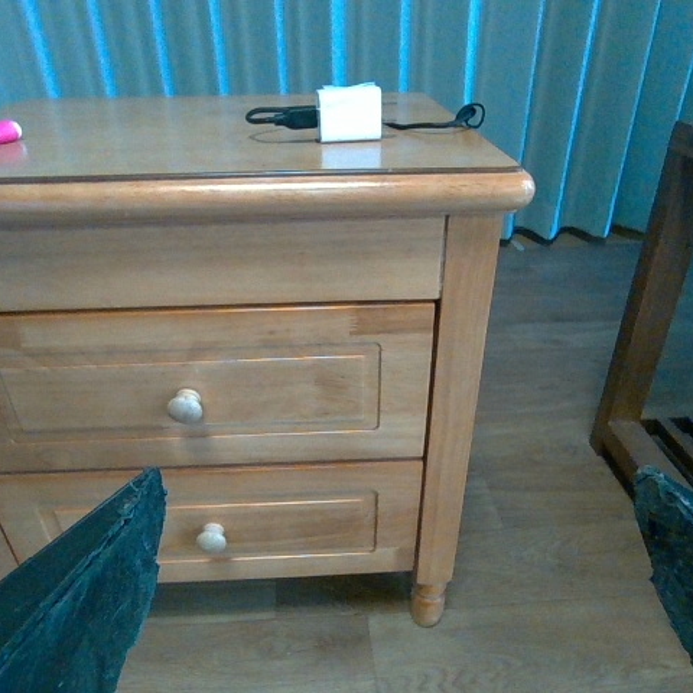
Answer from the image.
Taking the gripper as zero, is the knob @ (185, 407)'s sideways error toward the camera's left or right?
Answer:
left
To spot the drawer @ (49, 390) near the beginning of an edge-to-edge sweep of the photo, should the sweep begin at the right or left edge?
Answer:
left
